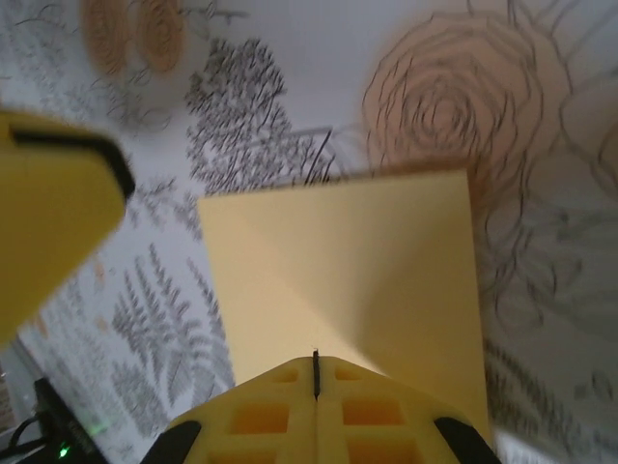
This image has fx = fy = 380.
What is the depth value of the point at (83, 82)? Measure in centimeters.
17.4 cm.
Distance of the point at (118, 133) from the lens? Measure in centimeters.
16.4 cm.
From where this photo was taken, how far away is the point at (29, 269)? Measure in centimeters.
6.5 cm.
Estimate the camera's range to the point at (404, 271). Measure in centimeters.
9.0 cm.
